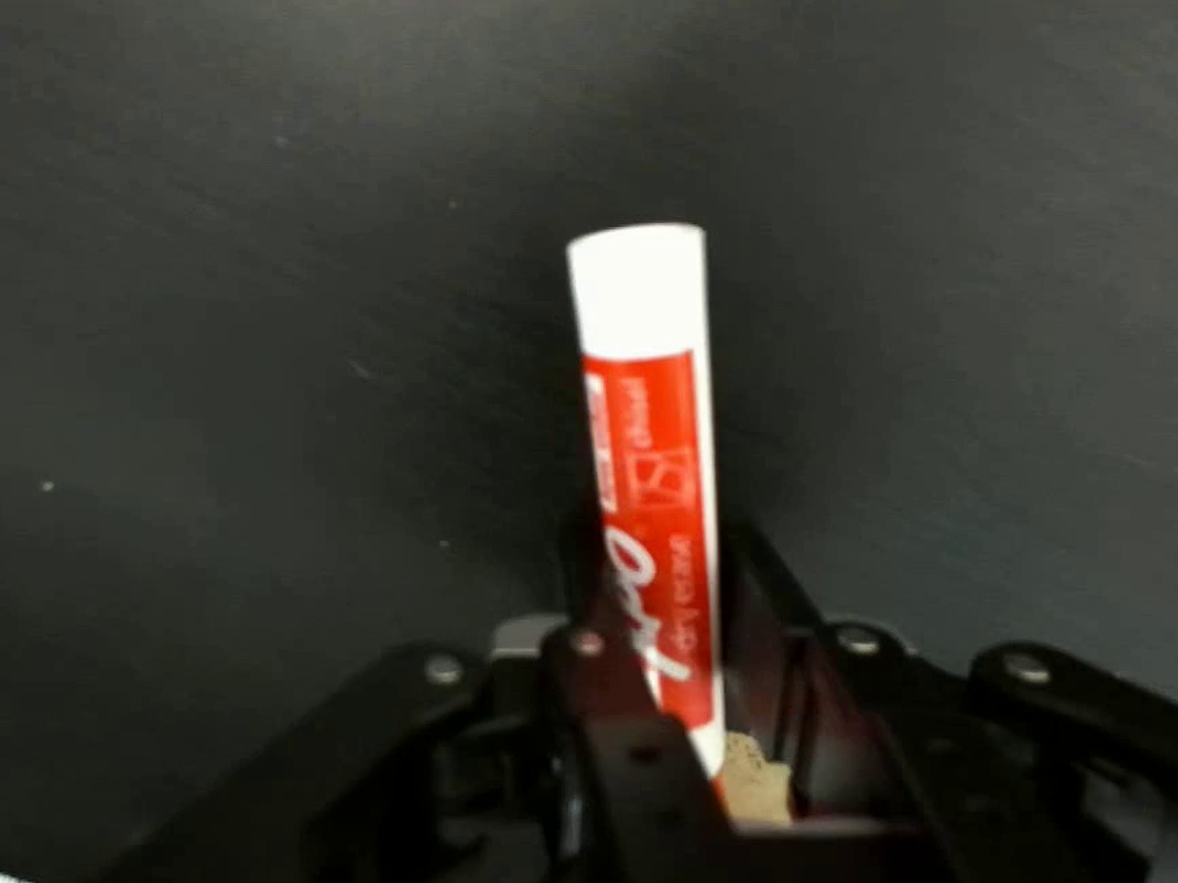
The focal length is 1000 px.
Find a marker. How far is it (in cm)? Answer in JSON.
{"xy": [651, 446], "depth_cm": 14.4}
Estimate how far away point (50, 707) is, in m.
0.183
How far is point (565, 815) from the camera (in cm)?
10.9
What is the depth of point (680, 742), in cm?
10.0
